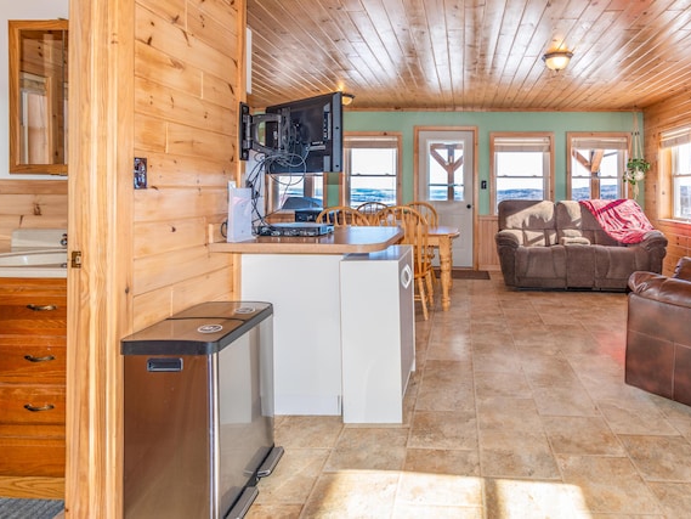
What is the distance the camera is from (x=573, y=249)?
6206 mm

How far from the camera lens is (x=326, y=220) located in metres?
5.06

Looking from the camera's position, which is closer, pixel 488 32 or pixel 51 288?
pixel 51 288

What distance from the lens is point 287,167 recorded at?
106 inches

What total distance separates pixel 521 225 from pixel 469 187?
180 centimetres

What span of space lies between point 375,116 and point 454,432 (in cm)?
660

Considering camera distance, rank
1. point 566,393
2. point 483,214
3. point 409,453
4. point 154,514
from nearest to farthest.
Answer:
1. point 154,514
2. point 409,453
3. point 566,393
4. point 483,214

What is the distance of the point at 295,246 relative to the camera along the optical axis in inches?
90.0

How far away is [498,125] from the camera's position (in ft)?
27.4

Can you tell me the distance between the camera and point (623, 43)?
4.84 m

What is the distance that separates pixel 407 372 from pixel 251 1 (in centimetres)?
279

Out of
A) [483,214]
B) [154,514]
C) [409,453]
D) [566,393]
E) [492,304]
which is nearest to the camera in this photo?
[154,514]

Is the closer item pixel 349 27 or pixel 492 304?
pixel 349 27

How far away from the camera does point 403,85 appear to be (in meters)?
6.77

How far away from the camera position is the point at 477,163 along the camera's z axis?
8.37 meters

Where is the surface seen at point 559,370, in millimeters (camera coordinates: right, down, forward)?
(1279, 661, 3400)

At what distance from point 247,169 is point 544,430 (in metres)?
1.84

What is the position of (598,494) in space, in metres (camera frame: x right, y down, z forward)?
(0.87, 0.80, 1.95)

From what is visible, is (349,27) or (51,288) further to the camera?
(349,27)

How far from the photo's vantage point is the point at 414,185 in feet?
27.7

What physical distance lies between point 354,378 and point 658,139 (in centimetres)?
691

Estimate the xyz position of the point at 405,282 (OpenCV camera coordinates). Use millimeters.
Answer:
(287, 111, 2730)

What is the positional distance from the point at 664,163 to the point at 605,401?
5.83m
